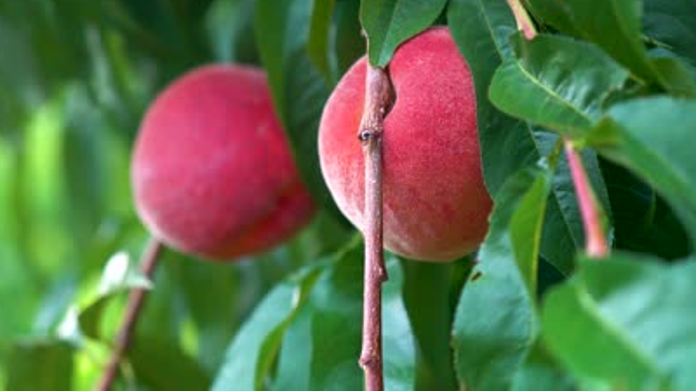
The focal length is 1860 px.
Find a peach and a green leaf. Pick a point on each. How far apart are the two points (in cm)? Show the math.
Peach: at (414, 152), depth ≈ 58.9 cm
Green leaf: at (501, 129), depth ≈ 56.3 cm
Gap across the image ≈ 2.6 cm
Depth gap = 58.9 − 56.3 = 2.6 cm
Total distance = √(gap across the image² + depth gap²) = √(2.6² + 2.6²) = 3.7 cm
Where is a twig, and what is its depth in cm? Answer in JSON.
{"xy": [569, 148], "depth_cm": 50.1}
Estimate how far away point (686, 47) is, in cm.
56.8
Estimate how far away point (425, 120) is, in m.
0.589
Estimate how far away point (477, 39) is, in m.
0.586
